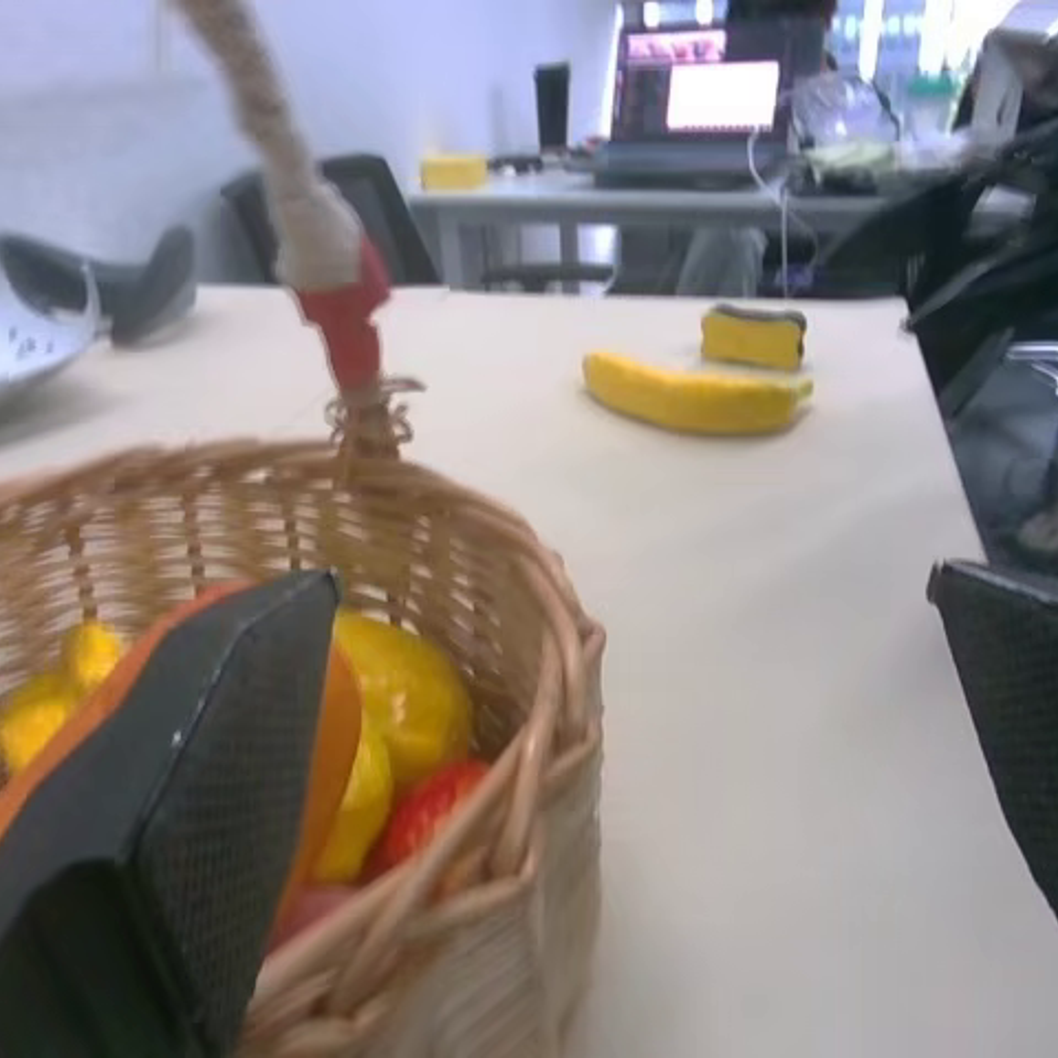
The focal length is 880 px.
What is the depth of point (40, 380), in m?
0.570
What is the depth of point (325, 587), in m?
0.100
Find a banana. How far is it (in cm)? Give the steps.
Location: (693, 402)
Edges: (588, 383), (800, 413)
Apparent size = √((800 − 588)² + (413 − 383)²) = 214 px
Actual size ≈ 13.7 cm
Distance = focal length × actual size ÷ apparent size = 880 × 13.7 ÷ 214 = 56.3 cm
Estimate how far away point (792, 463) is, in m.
0.494
